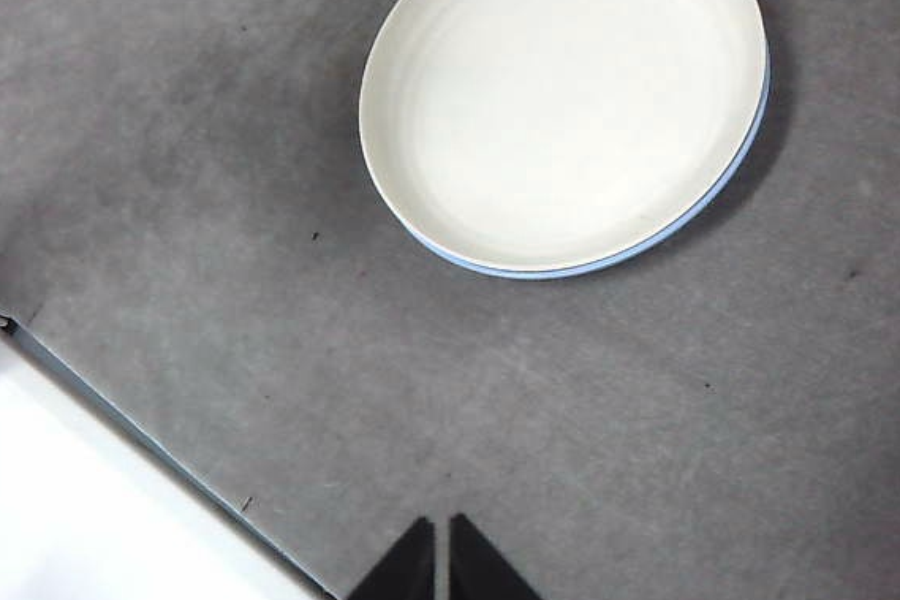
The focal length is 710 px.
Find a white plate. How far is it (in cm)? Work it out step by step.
Pixel: (560, 127)
Edges: (359, 135), (755, 135)
Size in pixels = 755 - 359 = 396 px
Actual size ≈ 19.6 cm
Distance from the camera = focal length * actual size / size in pixels = 710 * 19.6 / 396 = 35.1 cm
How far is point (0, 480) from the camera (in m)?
0.45
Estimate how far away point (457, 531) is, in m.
0.12
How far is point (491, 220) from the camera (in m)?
0.37
